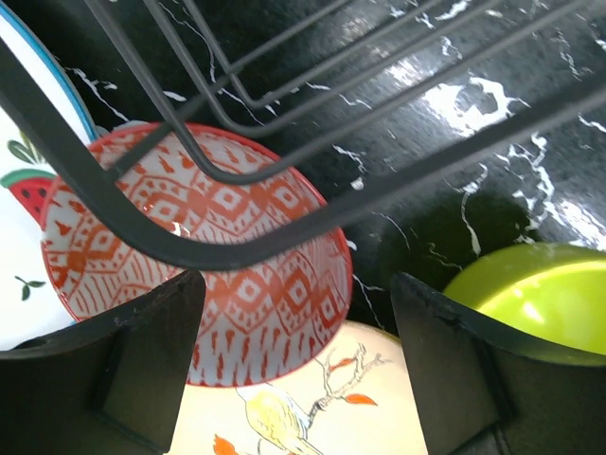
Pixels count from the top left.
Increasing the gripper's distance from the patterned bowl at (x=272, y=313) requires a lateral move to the right.
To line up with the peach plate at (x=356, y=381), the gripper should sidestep right.
